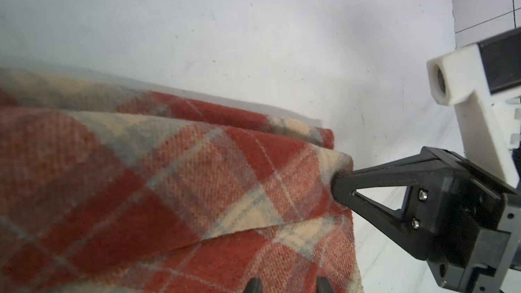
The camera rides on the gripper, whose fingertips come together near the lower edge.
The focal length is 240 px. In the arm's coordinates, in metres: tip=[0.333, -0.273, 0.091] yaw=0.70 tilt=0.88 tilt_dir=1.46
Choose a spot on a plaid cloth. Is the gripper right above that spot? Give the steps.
Plaid cloth: pixel (118, 201)
Where the gripper would land: (216, 253)
Error right in the picture ≈ -0.050 m
Error up in the picture ≈ 0.032 m
Picture right, in the arm's axes = (cos(yaw), sin(yaw)) = (cos(0.70), sin(0.70)) = (0.765, 0.644)
Picture up, in the arm's axes = (-sin(yaw), cos(yaw)) = (-0.644, 0.765)
Move = error right * picture right + error up * picture up = -0.050 * (0.765, 0.644) + 0.032 * (-0.644, 0.765) = (-0.059, -0.008) m
New position = tip + move = (0.333, -0.273) + (-0.059, -0.008) = (0.274, -0.281) m
Distance to move = sqrt((-0.059)^2 + (-0.008)^2) = 0.060 m
Lined up (within 0.02 m)? 0.060 >= 0.02, so no
